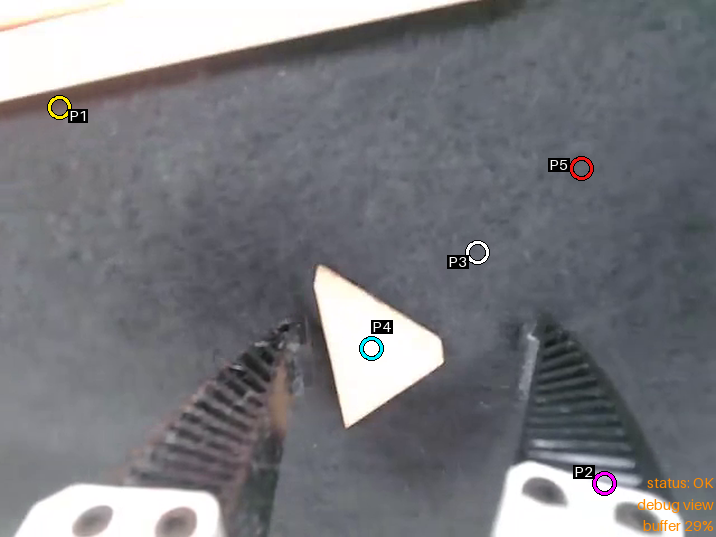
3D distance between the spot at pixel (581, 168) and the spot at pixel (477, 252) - 1.0in.
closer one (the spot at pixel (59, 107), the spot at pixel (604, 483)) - The spot at pixel (604, 483).
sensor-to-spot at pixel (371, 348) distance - 4.8in.
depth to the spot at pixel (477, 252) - 4.2in.
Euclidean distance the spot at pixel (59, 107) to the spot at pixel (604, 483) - 4.6in.
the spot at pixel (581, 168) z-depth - 3.8in.
